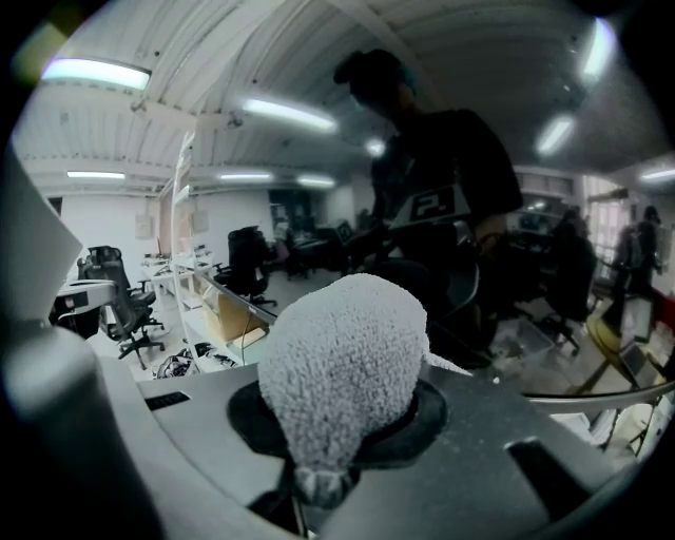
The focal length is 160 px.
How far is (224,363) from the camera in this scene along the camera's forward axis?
970mm

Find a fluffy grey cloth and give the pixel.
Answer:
(343, 369)

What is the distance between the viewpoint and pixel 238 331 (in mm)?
733

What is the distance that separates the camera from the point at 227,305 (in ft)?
2.204
